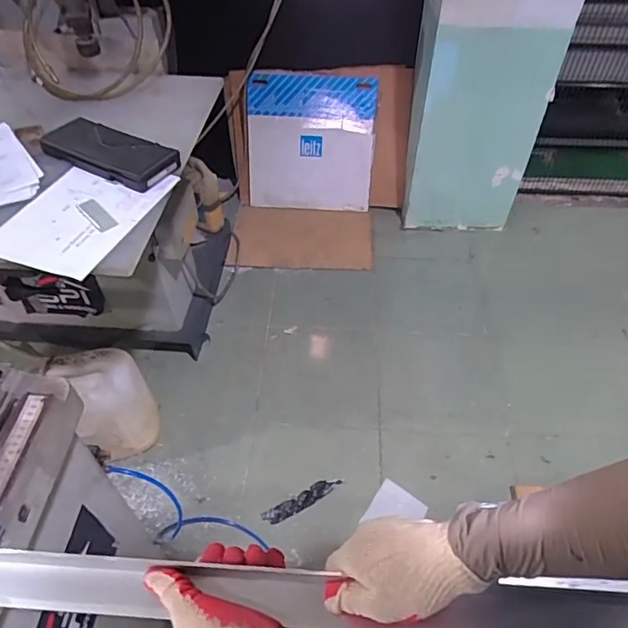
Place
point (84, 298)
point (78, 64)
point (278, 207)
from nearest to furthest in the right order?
point (78, 64) < point (84, 298) < point (278, 207)

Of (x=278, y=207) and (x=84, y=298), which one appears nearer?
(x=84, y=298)

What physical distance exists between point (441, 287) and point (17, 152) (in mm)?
1589

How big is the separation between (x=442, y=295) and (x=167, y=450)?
3.988 ft

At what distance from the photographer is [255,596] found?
1.552ft

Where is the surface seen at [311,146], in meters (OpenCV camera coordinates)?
(-0.014, -0.784, 2.370)

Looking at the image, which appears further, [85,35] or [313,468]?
[313,468]

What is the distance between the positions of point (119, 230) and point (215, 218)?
138.0 centimetres

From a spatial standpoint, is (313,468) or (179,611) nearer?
(179,611)

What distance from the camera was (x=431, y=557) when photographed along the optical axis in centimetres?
41.2

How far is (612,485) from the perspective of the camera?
403 mm

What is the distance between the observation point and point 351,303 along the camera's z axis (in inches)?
81.76

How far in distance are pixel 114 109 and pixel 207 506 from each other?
3.559 ft

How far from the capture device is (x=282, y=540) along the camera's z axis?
1.41 meters

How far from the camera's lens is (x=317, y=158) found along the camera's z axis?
239.2 centimetres

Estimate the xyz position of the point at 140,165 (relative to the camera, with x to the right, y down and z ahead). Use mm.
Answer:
(-326, -279, 946)

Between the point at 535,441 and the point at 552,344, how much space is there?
0.44 metres

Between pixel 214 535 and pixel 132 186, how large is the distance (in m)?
0.99

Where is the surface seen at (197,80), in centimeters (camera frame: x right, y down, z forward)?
(-28.9, -57.9, 125.2)

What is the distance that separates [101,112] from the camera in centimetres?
110.0

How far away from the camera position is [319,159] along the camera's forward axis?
2.40 meters

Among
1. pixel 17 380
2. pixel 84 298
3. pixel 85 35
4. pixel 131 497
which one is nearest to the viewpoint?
pixel 17 380

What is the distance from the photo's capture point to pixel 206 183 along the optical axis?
2038 mm
